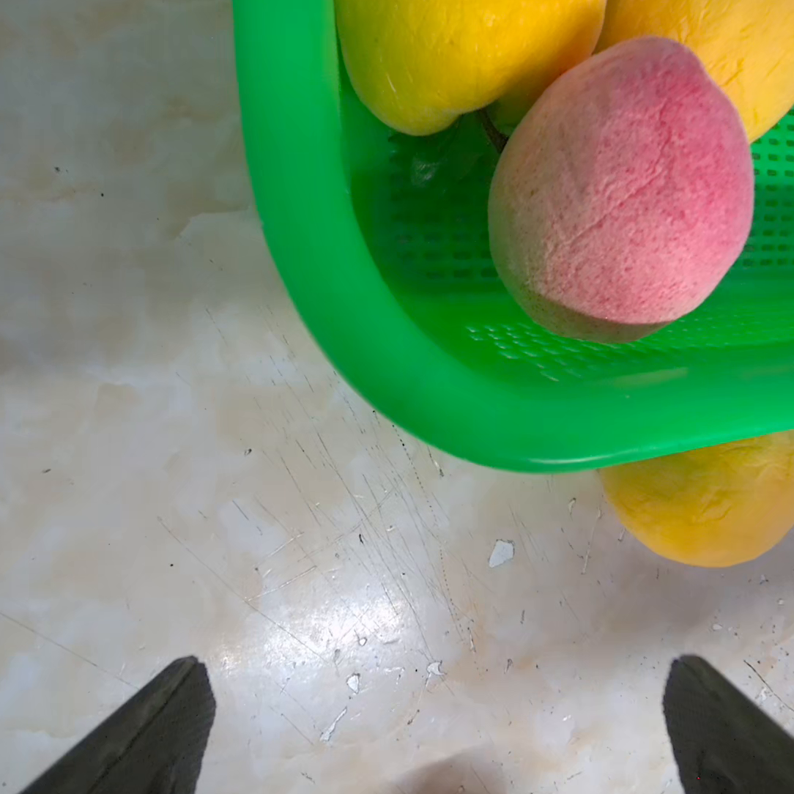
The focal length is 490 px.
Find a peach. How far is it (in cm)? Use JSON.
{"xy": [624, 176], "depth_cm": 11.4}
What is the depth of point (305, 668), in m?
0.196
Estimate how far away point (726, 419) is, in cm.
12.1
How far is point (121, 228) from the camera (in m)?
0.156
